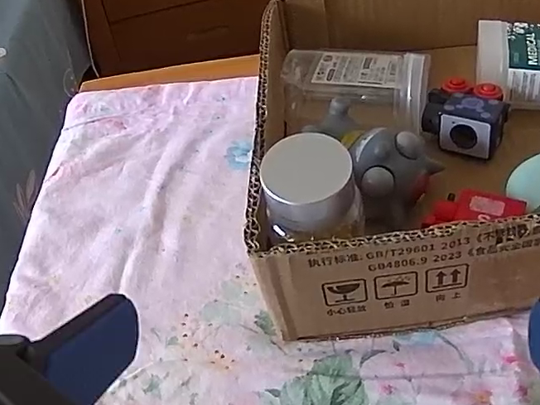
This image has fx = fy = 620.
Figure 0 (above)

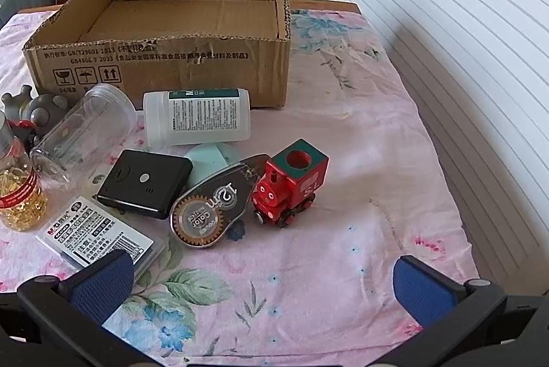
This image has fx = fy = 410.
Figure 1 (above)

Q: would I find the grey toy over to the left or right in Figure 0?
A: Right
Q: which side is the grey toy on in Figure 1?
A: Left
